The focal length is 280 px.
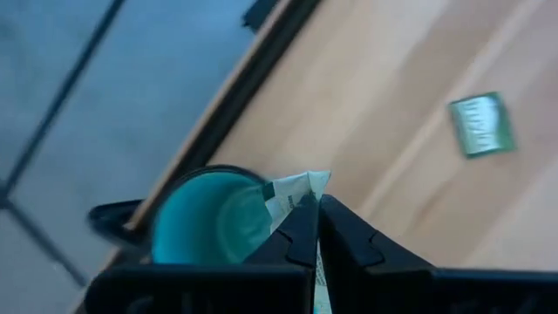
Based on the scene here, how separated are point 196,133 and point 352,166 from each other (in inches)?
6.07

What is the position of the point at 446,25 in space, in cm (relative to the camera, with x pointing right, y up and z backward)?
(14.6, 11.9, -24.7)

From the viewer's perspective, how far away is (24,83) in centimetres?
151.3

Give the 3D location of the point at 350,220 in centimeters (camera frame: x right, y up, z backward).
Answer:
(2.0, -1.8, -8.2)

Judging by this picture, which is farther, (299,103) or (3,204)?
(3,204)

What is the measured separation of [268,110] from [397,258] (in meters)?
0.234

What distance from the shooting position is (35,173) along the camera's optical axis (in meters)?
1.443

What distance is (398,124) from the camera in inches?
9.87

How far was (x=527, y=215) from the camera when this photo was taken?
0.222 metres

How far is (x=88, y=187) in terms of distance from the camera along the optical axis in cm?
135.3

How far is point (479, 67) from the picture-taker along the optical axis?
9.40 inches

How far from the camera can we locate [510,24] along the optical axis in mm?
235

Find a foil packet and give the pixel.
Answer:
(292, 190)

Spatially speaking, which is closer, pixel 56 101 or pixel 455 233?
pixel 455 233

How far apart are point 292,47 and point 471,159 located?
191 millimetres

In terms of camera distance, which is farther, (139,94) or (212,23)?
(139,94)

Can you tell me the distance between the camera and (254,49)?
277 millimetres

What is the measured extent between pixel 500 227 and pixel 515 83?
119mm
